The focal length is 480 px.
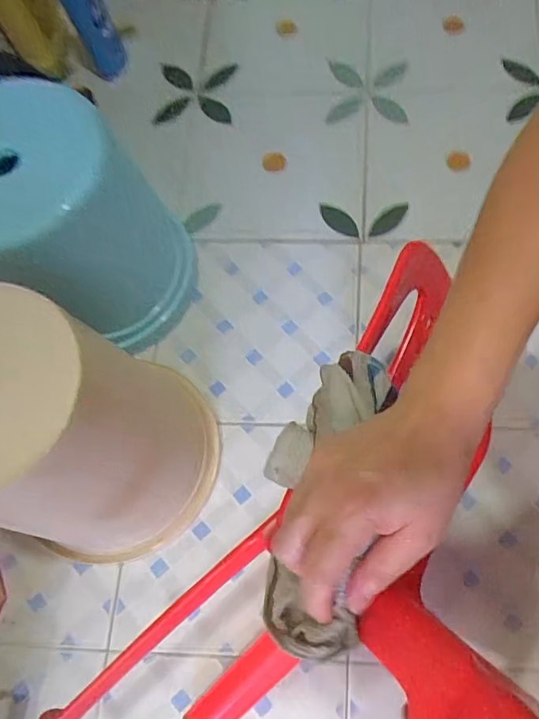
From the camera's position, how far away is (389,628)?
254mm

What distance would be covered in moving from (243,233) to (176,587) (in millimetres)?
540

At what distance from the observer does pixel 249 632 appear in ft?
1.859

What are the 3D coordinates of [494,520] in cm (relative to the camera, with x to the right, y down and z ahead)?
(28.2, 20.2, 54.2)

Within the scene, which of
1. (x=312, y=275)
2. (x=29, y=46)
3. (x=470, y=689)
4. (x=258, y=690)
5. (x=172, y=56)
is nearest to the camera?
(x=470, y=689)

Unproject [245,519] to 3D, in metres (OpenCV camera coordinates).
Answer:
(-0.030, 0.218, 0.629)

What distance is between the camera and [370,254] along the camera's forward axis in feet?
2.496

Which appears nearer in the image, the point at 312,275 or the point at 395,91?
the point at 312,275

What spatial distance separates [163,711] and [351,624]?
0.435 m

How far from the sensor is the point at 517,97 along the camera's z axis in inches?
32.48

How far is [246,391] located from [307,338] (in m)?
0.119

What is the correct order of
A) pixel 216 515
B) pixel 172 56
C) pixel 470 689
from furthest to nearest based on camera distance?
pixel 172 56, pixel 216 515, pixel 470 689

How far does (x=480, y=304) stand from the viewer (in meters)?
0.272

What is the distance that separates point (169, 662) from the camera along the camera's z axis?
56.2 cm

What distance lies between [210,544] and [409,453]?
17.72 inches

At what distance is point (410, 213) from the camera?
770 mm

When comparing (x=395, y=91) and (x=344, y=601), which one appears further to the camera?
(x=395, y=91)

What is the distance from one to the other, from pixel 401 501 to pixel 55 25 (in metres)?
1.030

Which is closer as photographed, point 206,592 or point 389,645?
point 389,645

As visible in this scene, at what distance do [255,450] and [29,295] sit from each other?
318mm

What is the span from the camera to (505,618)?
1.667ft

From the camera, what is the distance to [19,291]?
48.9cm

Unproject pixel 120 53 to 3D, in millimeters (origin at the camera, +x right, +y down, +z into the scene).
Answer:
(-248, -526, 998)
